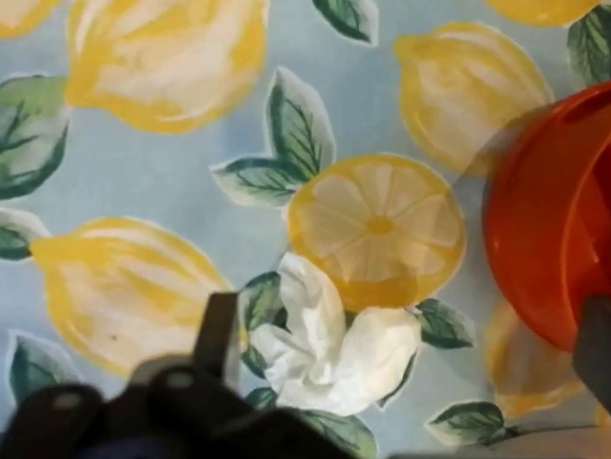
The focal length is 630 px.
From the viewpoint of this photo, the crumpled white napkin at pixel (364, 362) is 258 mm away.
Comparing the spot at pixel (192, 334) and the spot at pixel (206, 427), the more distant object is the spot at pixel (192, 334).
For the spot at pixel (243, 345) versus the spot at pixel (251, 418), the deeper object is the spot at pixel (243, 345).
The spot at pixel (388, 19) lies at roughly 270 mm from the camera.
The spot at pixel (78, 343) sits 269 mm from the camera.
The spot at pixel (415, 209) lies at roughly 285 mm from the camera.
